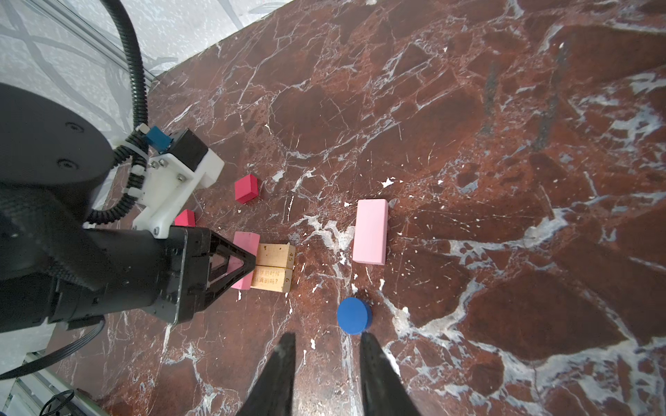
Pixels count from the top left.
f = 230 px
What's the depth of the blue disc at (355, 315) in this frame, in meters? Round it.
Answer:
Roughly 0.21 m.
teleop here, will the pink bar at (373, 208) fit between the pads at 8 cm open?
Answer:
Yes.
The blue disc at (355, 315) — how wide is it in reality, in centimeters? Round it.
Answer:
Roughly 3 cm.
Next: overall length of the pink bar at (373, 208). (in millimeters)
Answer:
Roughly 61 mm.
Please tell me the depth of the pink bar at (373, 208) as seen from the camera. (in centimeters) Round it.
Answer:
Roughly 24 cm.
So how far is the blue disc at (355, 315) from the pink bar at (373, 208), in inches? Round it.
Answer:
Roughly 4 in.
